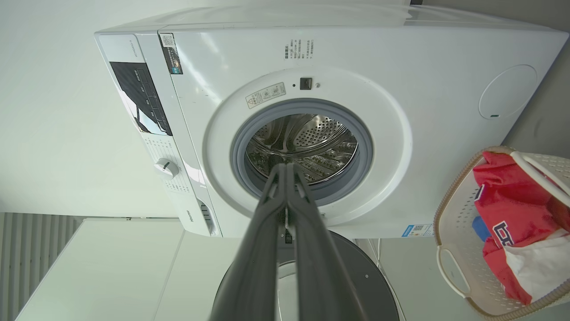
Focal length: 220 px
Query: How much larger is the depth of point (196,167) than that of point (302,86)? A rough figure will do. Use a full sentence.
Result: Point (196,167) is farther from the camera than point (302,86) by 118 mm.
Query: Which is closer to where the photo was taken from, point (495,172) or point (46,195)? Use a full sentence.
Result: Comparing how far point (495,172) and point (46,195) are from the camera, the nearer is point (495,172).
Query: i need the depth for point (503,283)
A rough figure will do. Use a full sentence.
Result: In camera coordinates, point (503,283) has a depth of 396 mm.
Query: Estimate the camera's range to point (466,156). A rough figure will do. Use a full sentence.
Result: The distance between the lens and point (466,156) is 501 mm.
Query: So how far is point (196,167) from point (302,86)? A rough figure will do. Use a full sentence.
Result: Point (196,167) and point (302,86) are 320 mm apart.
Query: Find the depth of point (380,60). A rough figure will do. Use a full sentence.
Result: The picture puts point (380,60) at a depth of 373 mm.
